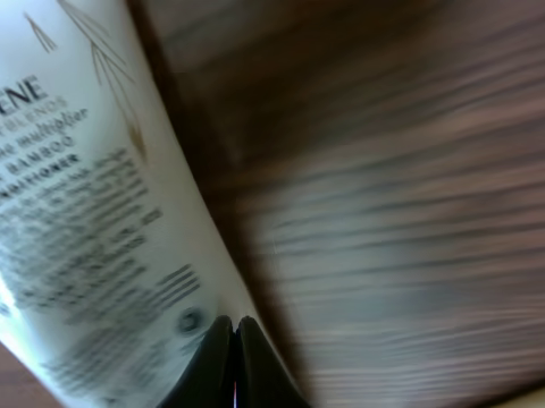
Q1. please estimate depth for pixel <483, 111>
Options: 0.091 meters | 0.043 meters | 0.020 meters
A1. 0.091 meters

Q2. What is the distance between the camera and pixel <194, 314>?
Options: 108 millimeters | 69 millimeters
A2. 108 millimeters

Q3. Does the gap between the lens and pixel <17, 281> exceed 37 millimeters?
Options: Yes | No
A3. Yes

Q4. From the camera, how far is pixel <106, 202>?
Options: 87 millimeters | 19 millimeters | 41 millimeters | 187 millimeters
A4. 87 millimeters

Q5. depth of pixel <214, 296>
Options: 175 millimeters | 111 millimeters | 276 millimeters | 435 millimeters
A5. 111 millimeters

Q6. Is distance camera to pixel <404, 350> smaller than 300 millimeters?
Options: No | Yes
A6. Yes

